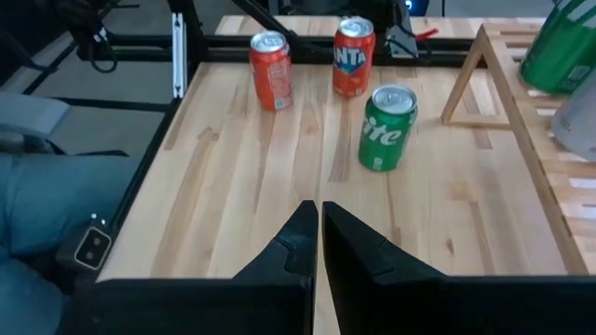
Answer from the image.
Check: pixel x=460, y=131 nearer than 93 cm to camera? Yes
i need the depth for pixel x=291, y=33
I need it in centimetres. 57.9
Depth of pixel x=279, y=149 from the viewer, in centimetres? 49.3
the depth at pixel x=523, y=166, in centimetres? 44.6
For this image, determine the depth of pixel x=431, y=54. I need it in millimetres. 585
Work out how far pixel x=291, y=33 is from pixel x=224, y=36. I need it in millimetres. 172
